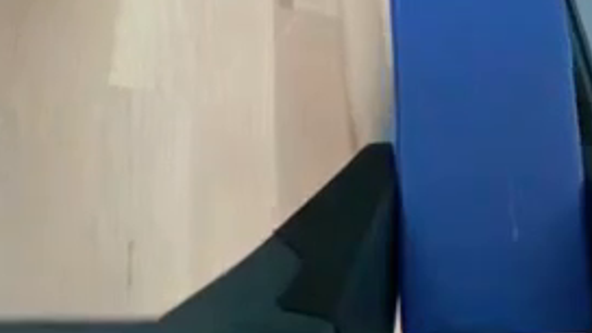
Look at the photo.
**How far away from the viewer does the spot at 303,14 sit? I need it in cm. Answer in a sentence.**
From the viewpoint of this photo, the spot at 303,14 is 45.9 cm away.

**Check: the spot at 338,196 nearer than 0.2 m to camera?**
yes

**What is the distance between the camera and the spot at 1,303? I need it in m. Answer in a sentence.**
The z-distance from the camera to the spot at 1,303 is 0.325 m.

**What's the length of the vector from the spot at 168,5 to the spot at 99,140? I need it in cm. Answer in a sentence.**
The distance of the spot at 168,5 from the spot at 99,140 is about 9.9 cm.

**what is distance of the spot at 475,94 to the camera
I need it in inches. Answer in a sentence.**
The camera sees the spot at 475,94 at a depth of 3.7 in.

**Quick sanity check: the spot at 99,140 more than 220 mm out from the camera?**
yes

